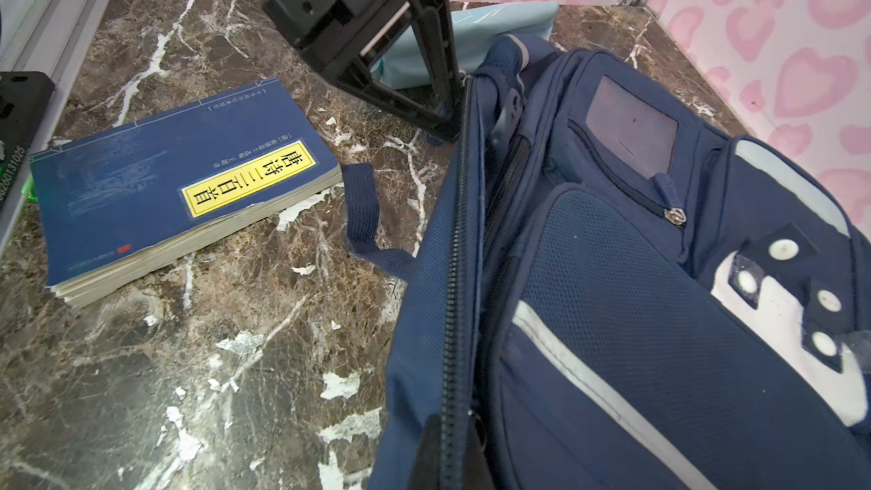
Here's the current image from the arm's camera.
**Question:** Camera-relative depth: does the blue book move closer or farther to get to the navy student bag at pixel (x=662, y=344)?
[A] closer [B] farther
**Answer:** [A] closer

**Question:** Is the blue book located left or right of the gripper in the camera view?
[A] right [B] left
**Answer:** [B] left

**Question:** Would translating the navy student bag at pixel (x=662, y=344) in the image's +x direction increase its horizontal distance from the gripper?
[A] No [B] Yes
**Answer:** [B] Yes

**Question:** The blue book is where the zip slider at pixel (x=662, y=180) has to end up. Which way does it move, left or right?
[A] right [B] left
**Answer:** [B] left

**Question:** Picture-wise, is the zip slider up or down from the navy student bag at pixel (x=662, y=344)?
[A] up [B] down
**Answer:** [A] up

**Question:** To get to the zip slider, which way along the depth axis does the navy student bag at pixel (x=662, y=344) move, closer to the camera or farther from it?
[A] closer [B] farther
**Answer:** [B] farther

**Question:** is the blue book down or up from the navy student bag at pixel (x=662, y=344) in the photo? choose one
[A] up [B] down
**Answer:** [A] up

